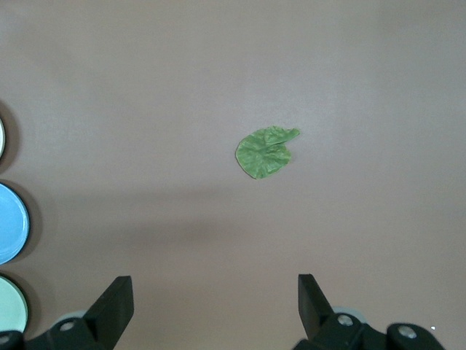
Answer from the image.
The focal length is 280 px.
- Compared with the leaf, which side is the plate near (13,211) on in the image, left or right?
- Left
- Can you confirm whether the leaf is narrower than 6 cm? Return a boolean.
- False
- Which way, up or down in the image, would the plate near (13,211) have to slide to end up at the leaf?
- Up
